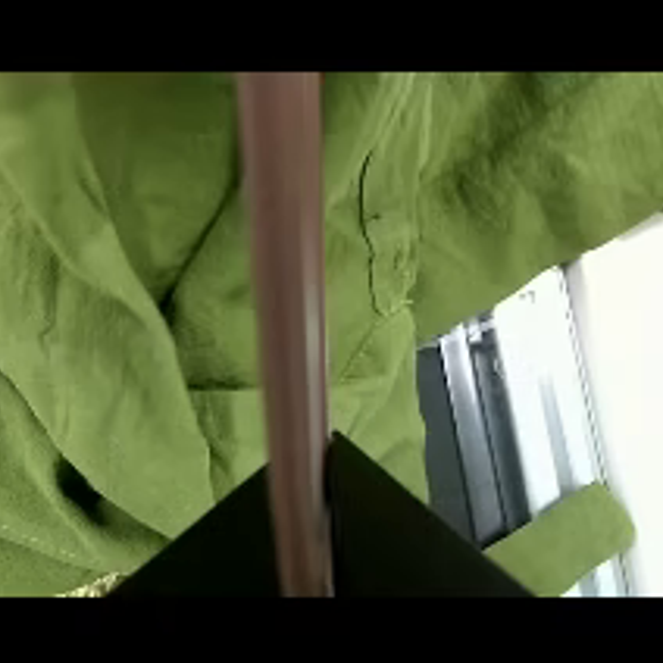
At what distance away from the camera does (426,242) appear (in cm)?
32.5

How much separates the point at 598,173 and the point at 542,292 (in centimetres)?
5.5

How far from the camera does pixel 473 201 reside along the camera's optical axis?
0.330 m

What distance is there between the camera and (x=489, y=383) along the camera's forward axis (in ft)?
1.070

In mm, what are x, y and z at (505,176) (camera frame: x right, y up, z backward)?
(75, 67, -329)

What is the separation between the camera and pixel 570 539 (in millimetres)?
318

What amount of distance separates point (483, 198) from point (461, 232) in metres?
0.018

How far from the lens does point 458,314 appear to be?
0.324m

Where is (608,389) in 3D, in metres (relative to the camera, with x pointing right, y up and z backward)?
(0.122, -0.026, -0.336)

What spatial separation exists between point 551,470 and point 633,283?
3.70 inches

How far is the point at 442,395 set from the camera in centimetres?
32.1

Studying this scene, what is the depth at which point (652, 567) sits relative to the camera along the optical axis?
32.7cm

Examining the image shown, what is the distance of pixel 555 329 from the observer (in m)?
0.336

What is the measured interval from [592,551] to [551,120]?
18.3 centimetres

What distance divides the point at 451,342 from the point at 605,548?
0.357 ft

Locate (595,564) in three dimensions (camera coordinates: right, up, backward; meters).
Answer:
(0.111, -0.098, -0.319)

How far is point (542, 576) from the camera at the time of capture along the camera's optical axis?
1.025 feet
